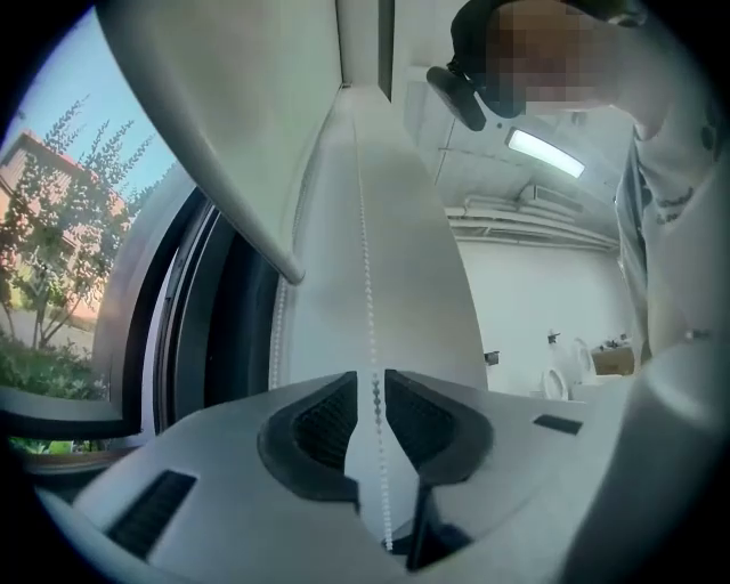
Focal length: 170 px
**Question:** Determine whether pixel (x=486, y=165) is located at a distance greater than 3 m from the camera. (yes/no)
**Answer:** No

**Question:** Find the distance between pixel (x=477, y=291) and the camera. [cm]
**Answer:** 177.6 cm

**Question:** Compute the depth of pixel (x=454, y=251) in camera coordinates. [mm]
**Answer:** 200 mm

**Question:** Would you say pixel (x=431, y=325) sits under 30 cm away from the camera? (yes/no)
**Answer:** Yes

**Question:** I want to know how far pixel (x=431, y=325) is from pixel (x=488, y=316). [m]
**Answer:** 1.974 m

